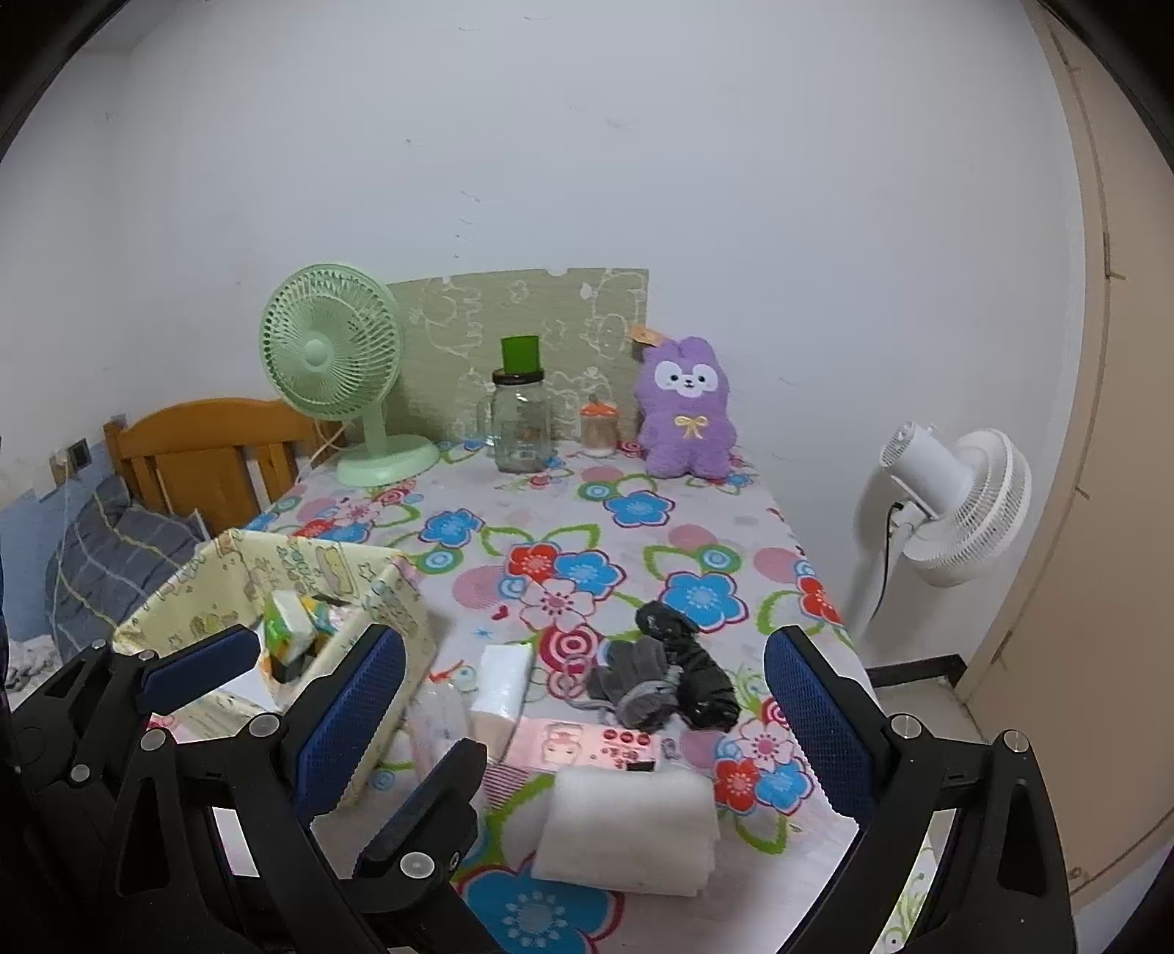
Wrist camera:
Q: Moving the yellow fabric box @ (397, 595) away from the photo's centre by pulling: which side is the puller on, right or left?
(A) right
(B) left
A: (B) left
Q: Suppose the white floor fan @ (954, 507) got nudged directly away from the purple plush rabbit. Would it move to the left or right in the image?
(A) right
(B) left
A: (A) right
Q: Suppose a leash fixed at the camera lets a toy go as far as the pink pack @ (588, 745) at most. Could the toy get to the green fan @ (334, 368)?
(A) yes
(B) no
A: (B) no
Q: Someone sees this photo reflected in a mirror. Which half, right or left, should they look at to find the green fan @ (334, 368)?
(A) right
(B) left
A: (A) right
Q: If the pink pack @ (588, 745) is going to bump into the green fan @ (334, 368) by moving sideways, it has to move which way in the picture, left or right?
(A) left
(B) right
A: (A) left
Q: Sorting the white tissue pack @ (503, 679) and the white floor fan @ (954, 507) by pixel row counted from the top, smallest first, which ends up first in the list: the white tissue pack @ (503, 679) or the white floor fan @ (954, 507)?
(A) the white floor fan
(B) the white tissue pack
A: (A) the white floor fan
